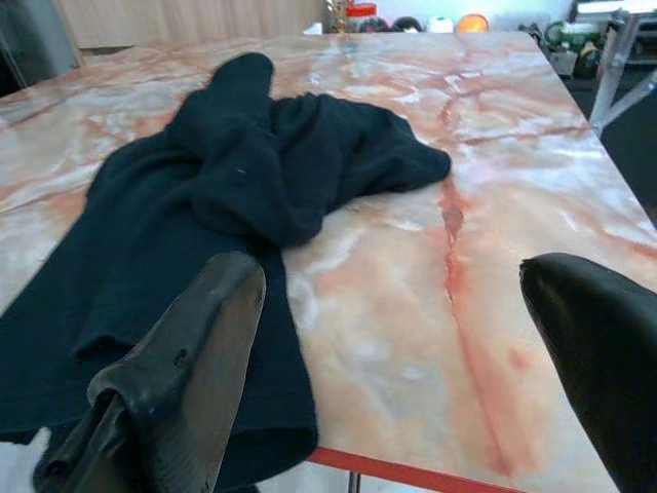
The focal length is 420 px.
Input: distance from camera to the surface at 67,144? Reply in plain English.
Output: Its depth is about 45.8 cm.
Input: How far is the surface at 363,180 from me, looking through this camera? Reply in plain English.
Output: Approximately 30.7 cm.
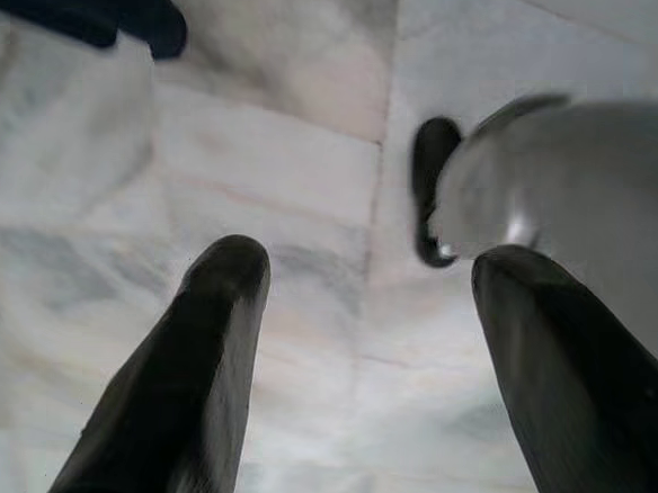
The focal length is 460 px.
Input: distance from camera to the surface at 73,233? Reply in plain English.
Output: Its depth is about 65.1 cm.
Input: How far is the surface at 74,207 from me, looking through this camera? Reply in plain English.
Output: Approximately 64.1 cm.
